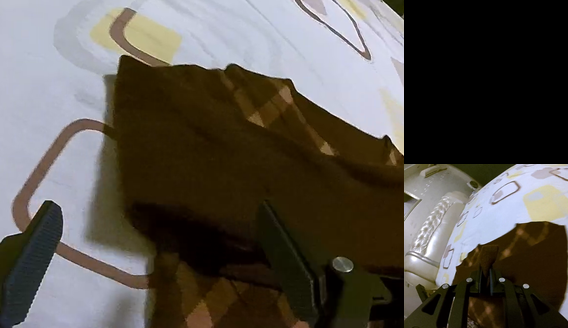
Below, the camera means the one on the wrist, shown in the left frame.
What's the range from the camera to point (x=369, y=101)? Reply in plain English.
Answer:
In this image, the depth of point (x=369, y=101) is roughly 42.4 cm.
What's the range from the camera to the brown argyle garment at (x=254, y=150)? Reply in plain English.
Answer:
In this image, the depth of the brown argyle garment at (x=254, y=150) is roughly 23.0 cm.
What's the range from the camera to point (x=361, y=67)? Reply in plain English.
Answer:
In this image, the depth of point (x=361, y=67) is roughly 48.2 cm.
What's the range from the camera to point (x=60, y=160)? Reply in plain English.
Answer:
In this image, the depth of point (x=60, y=160) is roughly 17.7 cm.
